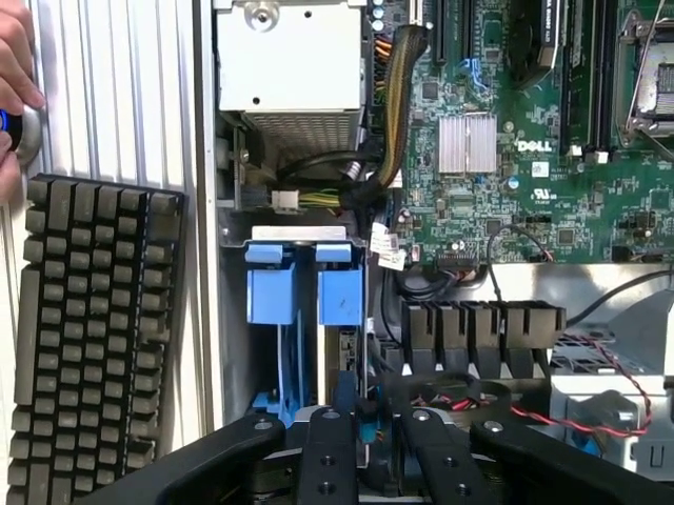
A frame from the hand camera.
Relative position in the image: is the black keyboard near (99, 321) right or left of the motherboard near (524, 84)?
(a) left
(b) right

a

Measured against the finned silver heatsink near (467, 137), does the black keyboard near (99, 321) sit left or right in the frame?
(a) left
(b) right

a

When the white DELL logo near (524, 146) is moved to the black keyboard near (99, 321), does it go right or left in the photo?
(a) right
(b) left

b

